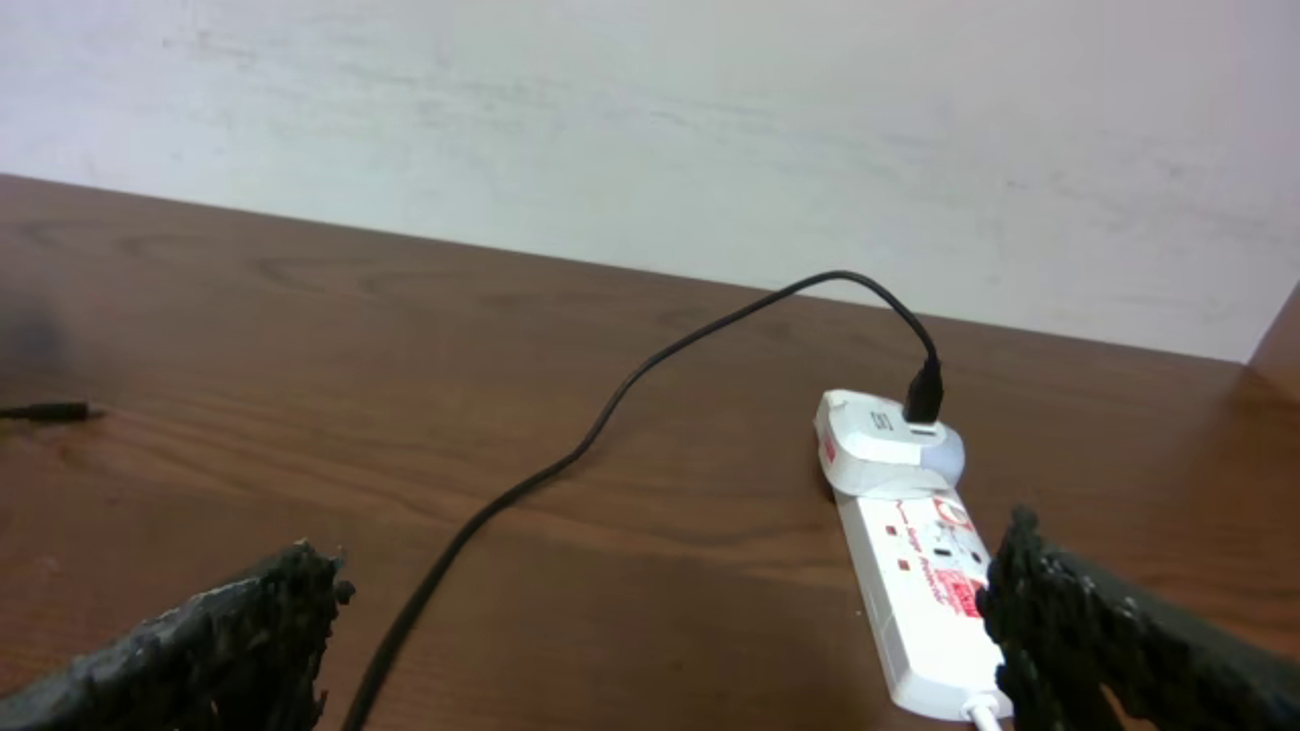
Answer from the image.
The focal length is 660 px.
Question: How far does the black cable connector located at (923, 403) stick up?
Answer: 87 mm

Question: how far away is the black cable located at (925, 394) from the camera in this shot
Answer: 337 mm

